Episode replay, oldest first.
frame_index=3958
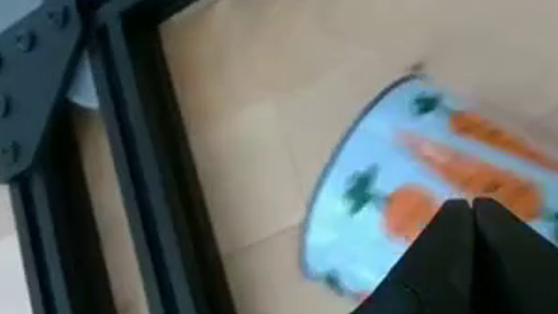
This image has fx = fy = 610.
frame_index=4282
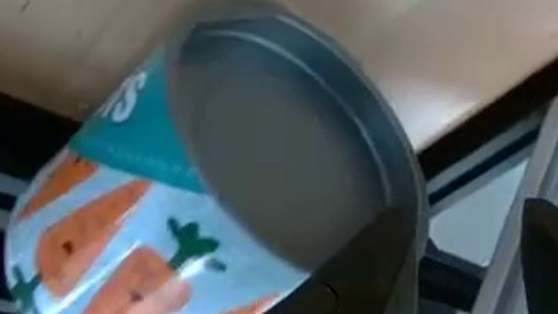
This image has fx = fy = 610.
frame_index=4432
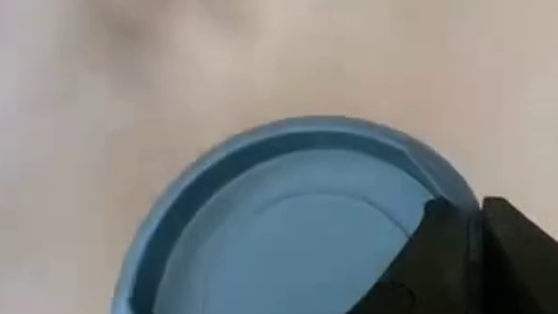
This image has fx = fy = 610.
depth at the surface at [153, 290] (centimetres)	12.5
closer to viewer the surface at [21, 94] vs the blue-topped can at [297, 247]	blue-topped can at [297, 247]
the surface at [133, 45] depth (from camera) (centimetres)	17.1
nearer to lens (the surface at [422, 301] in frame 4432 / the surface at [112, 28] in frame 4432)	surface at [422, 301] in frame 4432
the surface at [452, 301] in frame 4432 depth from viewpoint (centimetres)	6.7
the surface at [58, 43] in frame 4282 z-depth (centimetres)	15.5
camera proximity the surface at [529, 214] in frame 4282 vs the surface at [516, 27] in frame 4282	surface at [529, 214] in frame 4282
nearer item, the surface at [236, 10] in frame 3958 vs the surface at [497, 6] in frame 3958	surface at [497, 6] in frame 3958
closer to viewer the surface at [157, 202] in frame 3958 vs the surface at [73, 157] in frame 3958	surface at [157, 202] in frame 3958
